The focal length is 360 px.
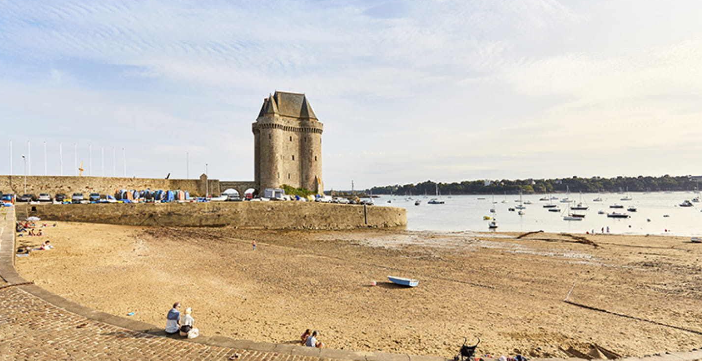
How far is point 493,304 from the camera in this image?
43.0ft

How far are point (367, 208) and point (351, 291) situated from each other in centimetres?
3069

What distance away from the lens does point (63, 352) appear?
19.8ft

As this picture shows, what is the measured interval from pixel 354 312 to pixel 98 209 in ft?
94.7

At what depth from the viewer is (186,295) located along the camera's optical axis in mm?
12498

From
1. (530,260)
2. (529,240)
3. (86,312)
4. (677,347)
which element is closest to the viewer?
(86,312)

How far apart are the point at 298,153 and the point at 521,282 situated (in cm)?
4210

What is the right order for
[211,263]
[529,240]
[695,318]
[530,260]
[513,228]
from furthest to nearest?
[513,228]
[529,240]
[530,260]
[211,263]
[695,318]

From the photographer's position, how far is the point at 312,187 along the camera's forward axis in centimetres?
5465

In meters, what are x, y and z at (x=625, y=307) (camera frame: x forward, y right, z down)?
(13.11, 10.02, 4.62)

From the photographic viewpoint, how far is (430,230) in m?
43.9

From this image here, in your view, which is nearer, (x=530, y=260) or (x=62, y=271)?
(x=62, y=271)

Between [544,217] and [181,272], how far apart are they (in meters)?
65.0

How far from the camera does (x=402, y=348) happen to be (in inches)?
348

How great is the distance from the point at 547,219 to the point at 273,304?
60769 millimetres

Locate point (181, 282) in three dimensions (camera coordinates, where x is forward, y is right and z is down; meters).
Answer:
(14.31, -6.77, 4.06)

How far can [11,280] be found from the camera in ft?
31.8

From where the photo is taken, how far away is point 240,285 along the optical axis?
1463 centimetres

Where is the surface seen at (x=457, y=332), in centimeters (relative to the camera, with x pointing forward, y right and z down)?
(1010, 300, 427)

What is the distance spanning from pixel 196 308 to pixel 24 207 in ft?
87.1

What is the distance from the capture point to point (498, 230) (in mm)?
45601

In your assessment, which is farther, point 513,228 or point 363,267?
point 513,228

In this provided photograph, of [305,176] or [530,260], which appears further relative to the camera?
[305,176]
